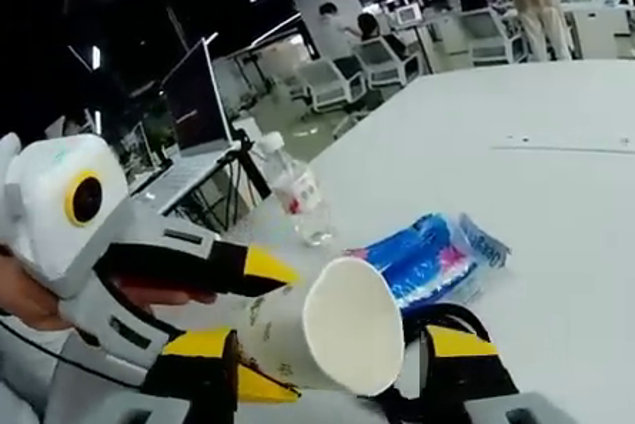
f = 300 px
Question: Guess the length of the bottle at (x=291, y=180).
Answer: 17.4 cm end to end.

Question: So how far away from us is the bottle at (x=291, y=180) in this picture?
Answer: The bottle at (x=291, y=180) sits about 39.5 cm away.

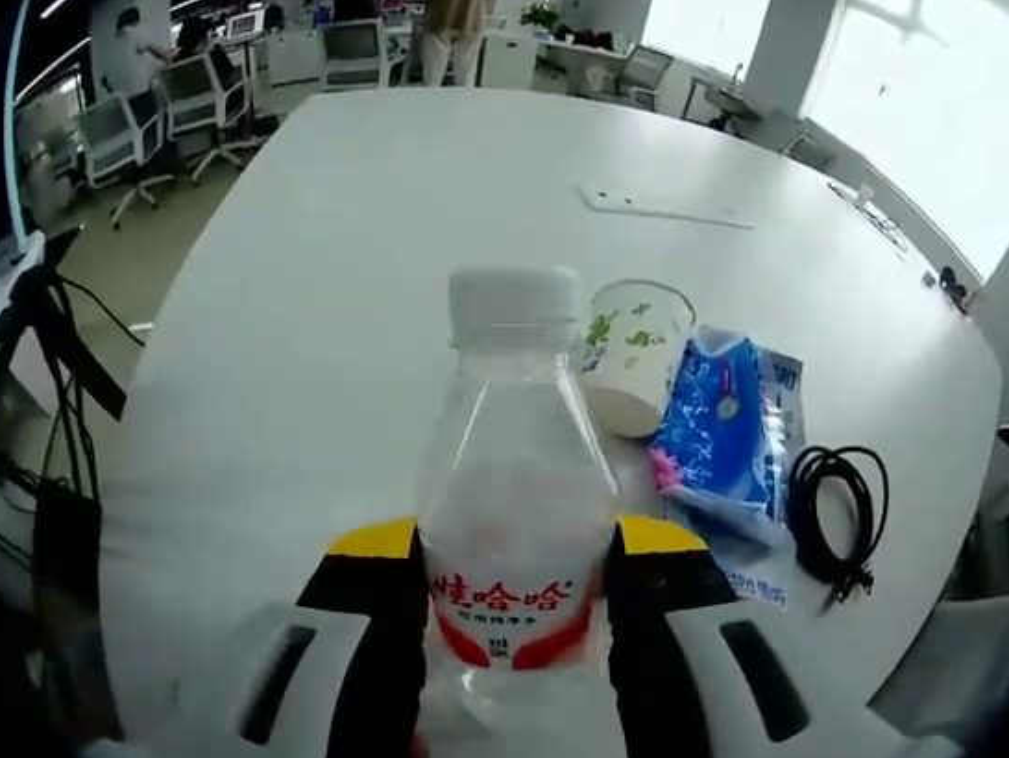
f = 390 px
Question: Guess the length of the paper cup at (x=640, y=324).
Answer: 9.3 cm end to end.

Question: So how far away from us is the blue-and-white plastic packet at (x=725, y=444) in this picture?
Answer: The blue-and-white plastic packet at (x=725, y=444) sits about 20.4 cm away.

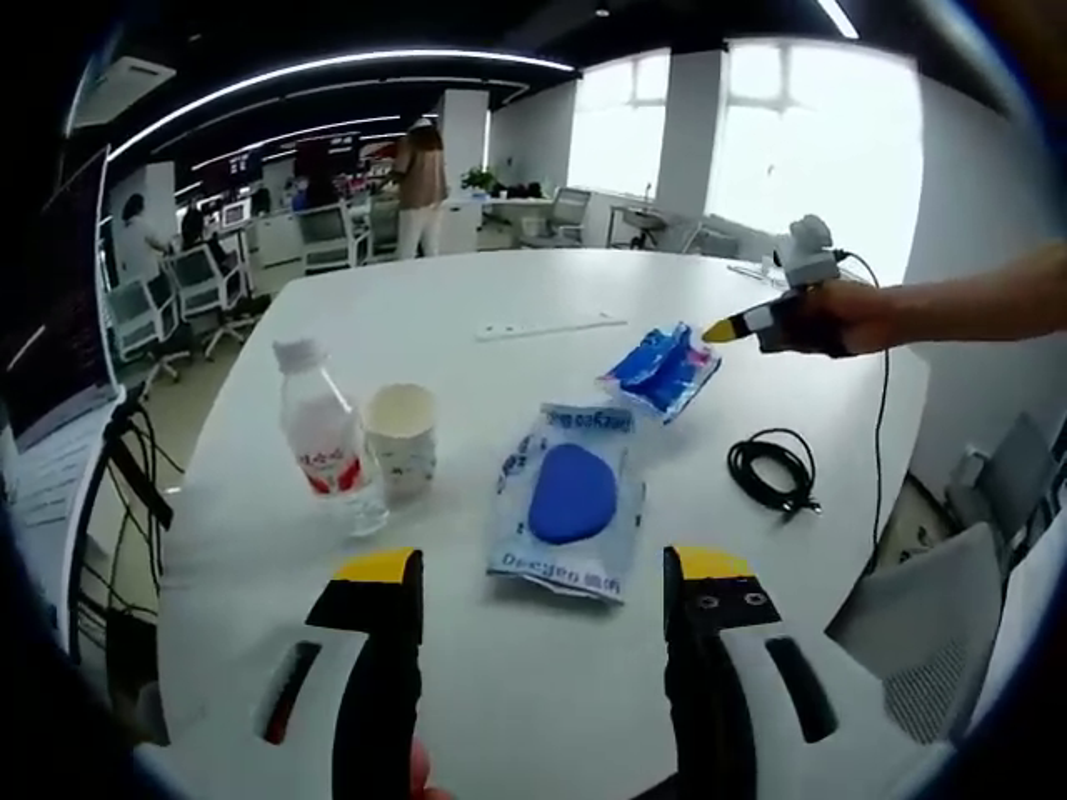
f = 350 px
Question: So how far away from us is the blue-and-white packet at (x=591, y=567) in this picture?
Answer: The blue-and-white packet at (x=591, y=567) sits about 24.0 cm away.

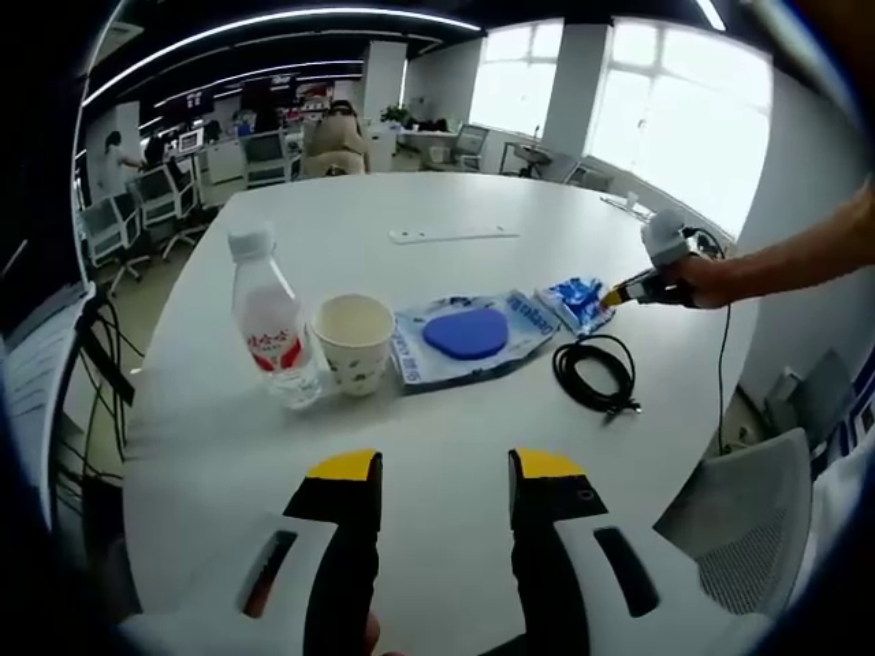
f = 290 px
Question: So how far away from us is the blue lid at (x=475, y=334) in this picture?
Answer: The blue lid at (x=475, y=334) sits about 33.9 cm away.

